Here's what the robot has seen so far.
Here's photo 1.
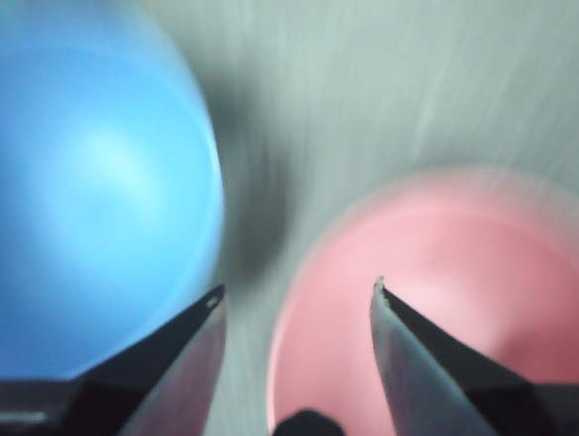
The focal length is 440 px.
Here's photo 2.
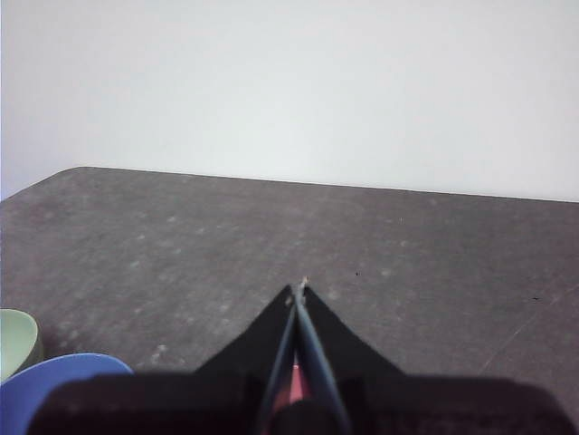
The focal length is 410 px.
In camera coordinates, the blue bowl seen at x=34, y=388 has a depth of 36 centimetres.
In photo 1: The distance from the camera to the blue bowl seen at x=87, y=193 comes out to 24 centimetres.
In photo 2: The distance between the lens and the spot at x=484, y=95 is 68 centimetres.
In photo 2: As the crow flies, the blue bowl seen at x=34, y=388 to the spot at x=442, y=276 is 47 centimetres.
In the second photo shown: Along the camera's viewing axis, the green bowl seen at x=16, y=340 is 44 centimetres out.
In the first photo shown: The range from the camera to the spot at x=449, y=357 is 9 centimetres.
